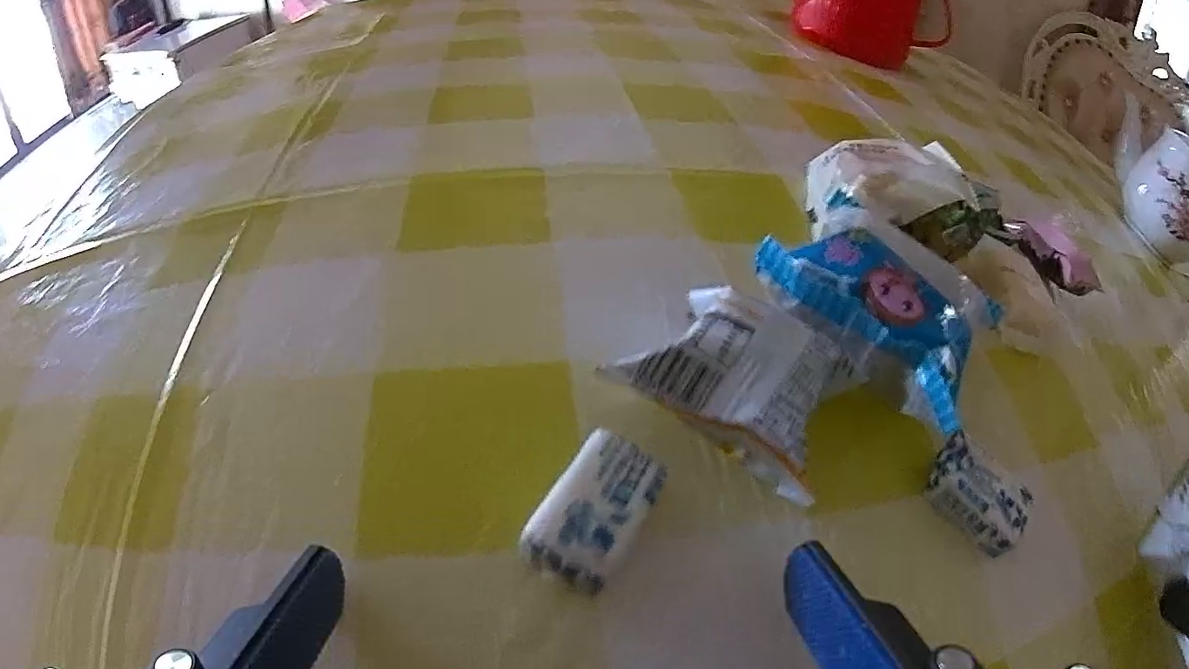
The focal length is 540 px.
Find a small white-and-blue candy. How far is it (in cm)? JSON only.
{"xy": [594, 511], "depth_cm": 11.1}
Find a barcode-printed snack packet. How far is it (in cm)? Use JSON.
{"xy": [742, 385], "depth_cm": 12.2}
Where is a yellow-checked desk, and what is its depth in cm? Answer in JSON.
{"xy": [238, 368], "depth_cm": 14.8}
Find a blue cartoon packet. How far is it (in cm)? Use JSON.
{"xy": [873, 298], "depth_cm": 13.0}
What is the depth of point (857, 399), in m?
0.151
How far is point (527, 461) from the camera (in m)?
0.135
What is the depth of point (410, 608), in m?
0.111
